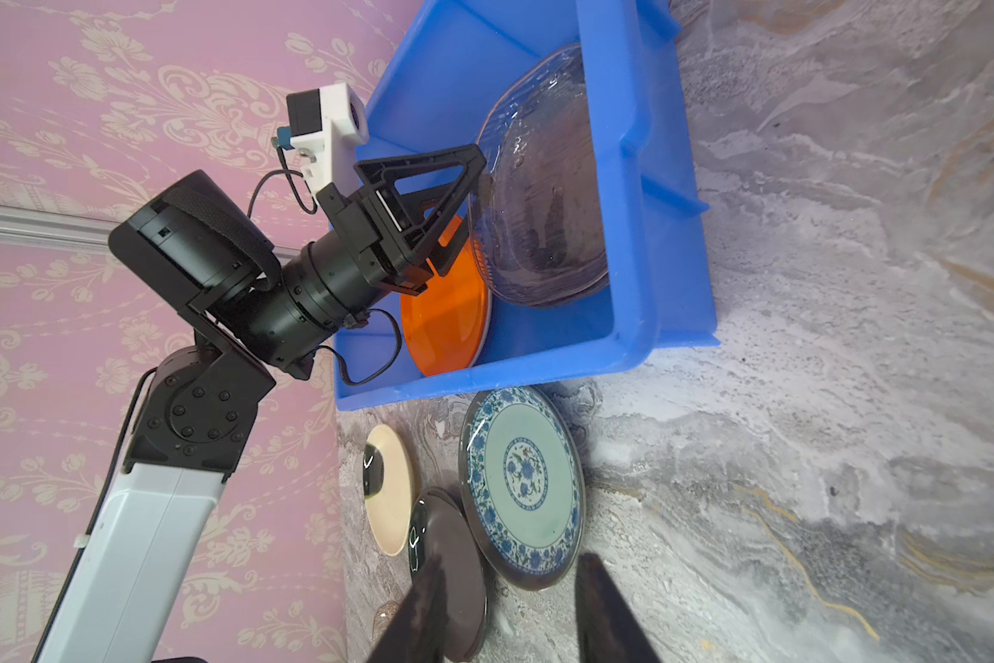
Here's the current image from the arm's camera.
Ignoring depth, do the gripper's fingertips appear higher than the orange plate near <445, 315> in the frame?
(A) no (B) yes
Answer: A
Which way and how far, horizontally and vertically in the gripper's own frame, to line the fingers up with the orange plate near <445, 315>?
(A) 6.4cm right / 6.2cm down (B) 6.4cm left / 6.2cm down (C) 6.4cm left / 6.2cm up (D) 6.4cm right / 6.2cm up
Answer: B
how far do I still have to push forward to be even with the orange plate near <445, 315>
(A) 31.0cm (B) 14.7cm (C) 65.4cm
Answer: A
